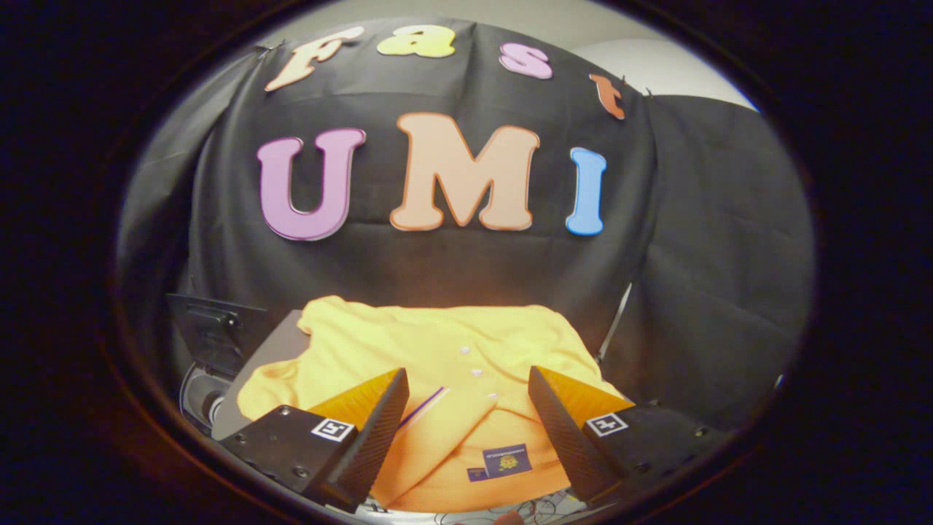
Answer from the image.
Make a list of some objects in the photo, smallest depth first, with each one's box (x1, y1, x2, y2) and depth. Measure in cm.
1. purple letter U: [257, 128, 365, 241]; 38.4 cm
2. beige letter M: [390, 112, 539, 230]; 43.1 cm
3. blue letter I: [566, 147, 607, 236]; 61.0 cm

